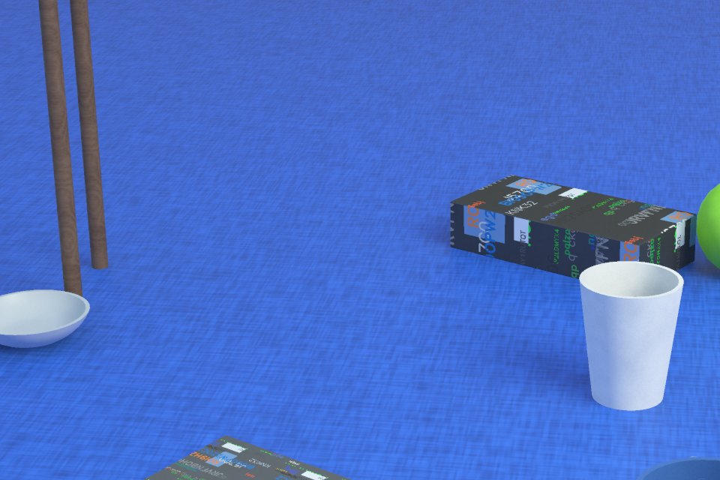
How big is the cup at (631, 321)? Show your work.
Actual size ~ 10.0 cm
Edges: (631, 261), (631, 409)
Apparent size = 409 - 261 = 148 px
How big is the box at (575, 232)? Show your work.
Actual size ~ 20.1 cm
Edges: (450, 206), (694, 258)
Apparent size = sqrt((694 - 450)**2 + (258 - 206)**2) = 249 px
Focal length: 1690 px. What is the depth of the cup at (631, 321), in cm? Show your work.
Depth = focal length * actual size / apparent size = 1690 * 10.0 / 148 = 114.2 cm
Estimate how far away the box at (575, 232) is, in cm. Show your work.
Depth = focal length * actual size / apparent size = 1690 * 20.1 / 249 = 136.4 cm
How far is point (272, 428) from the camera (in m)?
1.091
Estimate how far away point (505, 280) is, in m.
1.329
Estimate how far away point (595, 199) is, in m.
1.383
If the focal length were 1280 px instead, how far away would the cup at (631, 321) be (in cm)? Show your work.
Depth = focal length * actual size / apparent size = 1280 * 10.0 / 148 = 86.5 cm
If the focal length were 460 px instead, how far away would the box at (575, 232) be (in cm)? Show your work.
Depth = focal length * actual size / apparent size = 460 * 20.1 / 249 = 37.1 cm
